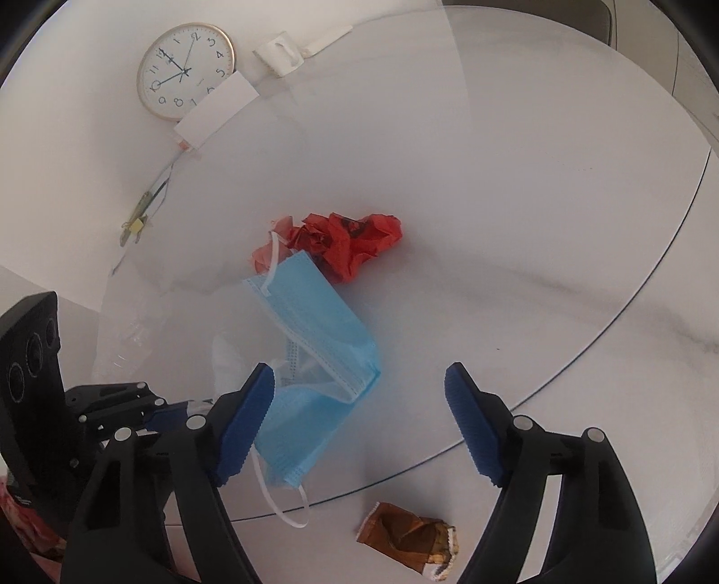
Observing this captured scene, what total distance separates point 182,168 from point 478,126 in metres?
0.602

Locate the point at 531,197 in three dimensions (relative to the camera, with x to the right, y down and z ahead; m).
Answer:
(0.124, -0.070, 0.161)

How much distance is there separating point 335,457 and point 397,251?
14.7 centimetres

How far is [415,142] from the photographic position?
22.1 centimetres

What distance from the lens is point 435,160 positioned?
206mm

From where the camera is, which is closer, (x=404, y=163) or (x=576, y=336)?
(x=576, y=336)

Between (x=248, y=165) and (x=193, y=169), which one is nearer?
(x=248, y=165)

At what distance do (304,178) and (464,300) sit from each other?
7.89 inches

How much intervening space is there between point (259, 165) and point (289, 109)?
0.428ft

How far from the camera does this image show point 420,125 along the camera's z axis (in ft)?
0.746

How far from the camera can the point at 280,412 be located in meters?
0.122

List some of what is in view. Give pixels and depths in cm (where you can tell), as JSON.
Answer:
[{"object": "blue face mask", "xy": [315, 324]}, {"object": "brown wrapper", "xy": [409, 537]}, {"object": "red crumpled paper", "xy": [355, 243], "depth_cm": 17.1}]

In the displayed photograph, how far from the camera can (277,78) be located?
1.512 feet

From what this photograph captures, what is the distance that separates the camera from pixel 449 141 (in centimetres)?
20.7

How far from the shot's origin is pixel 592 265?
130mm

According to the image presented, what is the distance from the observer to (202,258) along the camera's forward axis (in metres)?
0.298

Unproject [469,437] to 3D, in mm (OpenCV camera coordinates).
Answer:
(37, 47, 80)

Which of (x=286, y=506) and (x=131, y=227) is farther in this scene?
(x=131, y=227)
